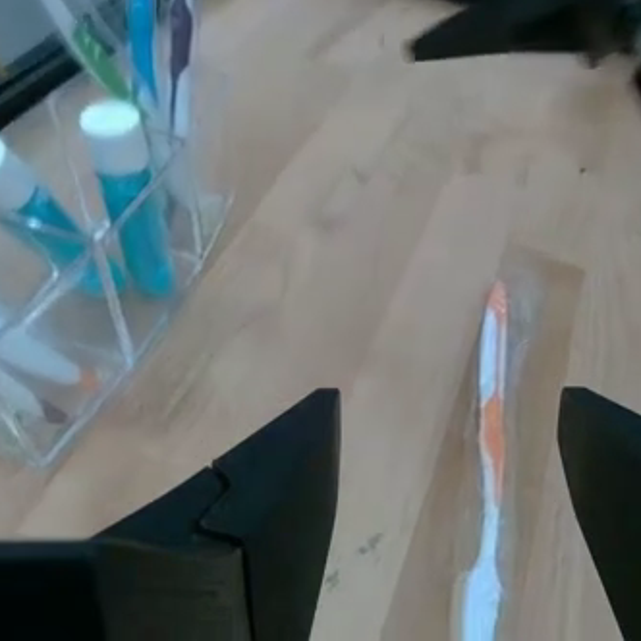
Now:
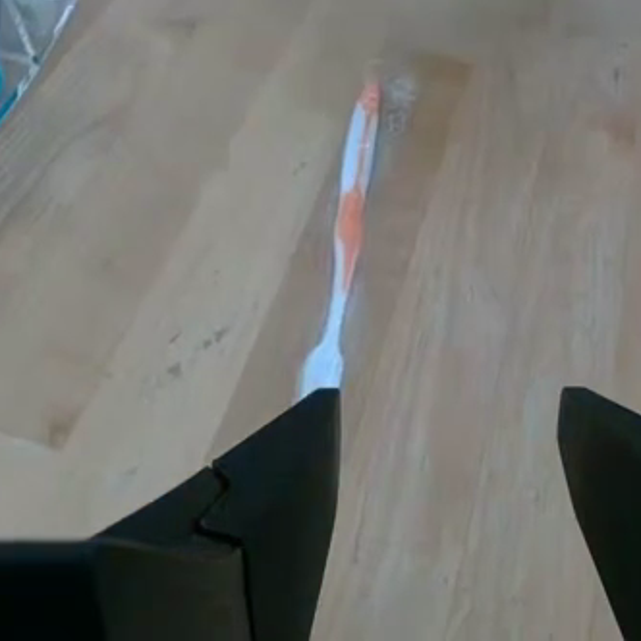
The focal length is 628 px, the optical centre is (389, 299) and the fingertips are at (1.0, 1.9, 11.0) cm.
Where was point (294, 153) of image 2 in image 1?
[432, 354]
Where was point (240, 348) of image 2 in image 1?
[394, 557]
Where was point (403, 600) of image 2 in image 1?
out of view
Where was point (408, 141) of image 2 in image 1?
[535, 347]
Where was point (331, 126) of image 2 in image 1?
[463, 328]
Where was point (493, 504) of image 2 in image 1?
out of view
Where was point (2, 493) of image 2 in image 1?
out of view
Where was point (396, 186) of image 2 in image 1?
[528, 393]
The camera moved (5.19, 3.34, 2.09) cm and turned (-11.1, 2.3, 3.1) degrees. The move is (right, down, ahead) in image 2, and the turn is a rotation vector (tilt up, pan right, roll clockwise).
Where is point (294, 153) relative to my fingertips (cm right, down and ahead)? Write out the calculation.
Same point in image 1: (432, 354)
Lens distortion: small
Without the rotation = (432, 354) rotated by (11.1, -2.3, -3.1) degrees = (406, 230)
Shift in x = 406 - 294 = 112 px
Pixels from centre = 406 - 389 = 17 px
Depth = (focal length × move right - pixels from centre × move ahead) / shift = (628 × 5.19 - 17 × 2.09) / 112 = (3259.32 - 35.53) / 112 = 3223.79 / 112 = 28.8 cm
Right of the camera = (x - centre x) × depth / focal length = (294 - 389) × 28.8 / 628 = -4.4 cm
Down from the camera = (y - centre y) × depth / focal length = (153 - 299) × 28.8 / 628 = -6.7 cm
Offset = (right, down, depth) - fingertips = (-4.4, -6.7, 28.8) - (1.0, 1.9, 11.0) = (-5.4, -8.6, 17.8) cm
Would closing now pinch that exact spot? no
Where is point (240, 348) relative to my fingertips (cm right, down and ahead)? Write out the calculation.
Same point in image 1: (394, 557)
Lens distortion: small
Without the rotation = (394, 557) rotated by (11.1, -2.3, -3.1) degrees = (379, 424)
Shift in x = 379 - 240 = 139 px
Pixels from centre = 379 - 389 = -10 px
Depth = (focal length × move right - pixels from centre × move ahead) / shift = (628 × 5.19 - (-10) × 2.09) / 139 = (3259.32 - (-20.9)) / 139 = 3280.22 / 139 = 23.6 cm
Right of the camera = (x - centre x) × depth / focal length = (240 - 389) × 23.6 / 628 = -5.6 cm
Down from the camera = (y - centre y) × depth / focal length = (348 - 299) × 23.6 / 628 = 1.8 cm
Offset = (right, down, depth) - fingertips = (-5.6, 1.8, 23.6) - (1.0, 1.9, 11.0) = (-6.6, -0.1, 12.6) cm
Would closing now pinch that exact spot? no
